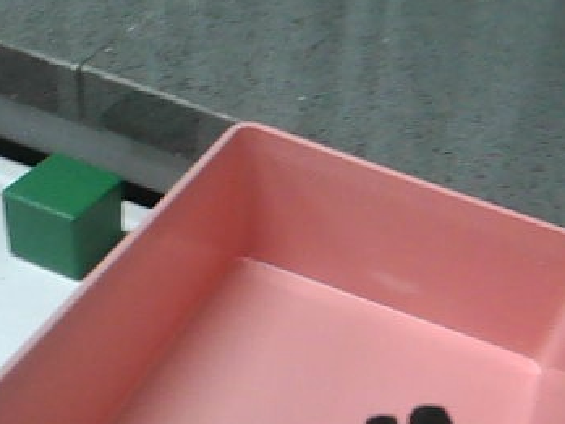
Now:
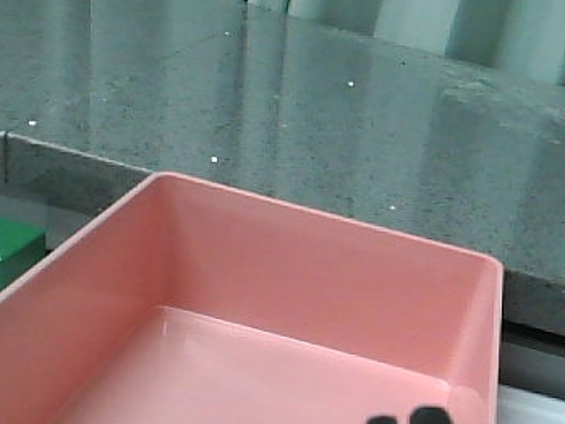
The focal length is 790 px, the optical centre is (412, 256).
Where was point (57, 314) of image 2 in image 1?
[122, 309]
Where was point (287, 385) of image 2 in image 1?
[367, 364]
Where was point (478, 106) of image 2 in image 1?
out of view
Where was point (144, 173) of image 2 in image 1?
[225, 123]
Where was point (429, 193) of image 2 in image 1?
[542, 137]
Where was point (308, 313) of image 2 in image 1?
[394, 281]
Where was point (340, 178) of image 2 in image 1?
[441, 118]
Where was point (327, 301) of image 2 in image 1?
[415, 272]
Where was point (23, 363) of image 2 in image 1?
[86, 367]
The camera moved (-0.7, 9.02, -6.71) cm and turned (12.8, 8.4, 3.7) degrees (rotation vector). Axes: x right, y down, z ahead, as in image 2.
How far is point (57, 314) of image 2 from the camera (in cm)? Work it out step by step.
Match in image 1: (122, 309)
Lens distortion: small
Corrected for the turn = (122, 309) rotated by (-12.8, -8.4, -3.7) degrees = (-25, 528)
Shift in y = 528 - 314 = 214 px
Pixels from centre = 528 - 256 = 272 px
Depth = (focal length * move down - pixels from centre * move ahead) / shift = (790 * 9.02 - 272 * (-6.71)) / 214 = (7125.8 - (-1825.12)) / 214 = 8950.92 / 214 = 41.8 cm
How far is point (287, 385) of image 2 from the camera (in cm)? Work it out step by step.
Match in image 1: (367, 364)
Lens distortion: small
Corrected for the turn = (367, 364) rotated by (-12.8, -8.4, -3.7) degrees = (256, 564)
Shift in y = 564 - 385 = 179 px
Pixels from centre = 564 - 256 = 308 px
Depth = (focal length * move down - pixels from centre * move ahead) / shift = (790 * 9.02 - 308 * (-6.71)) / 179 = (7125.8 - (-2066.68)) / 179 = 9192.48 / 179 = 51.4 cm
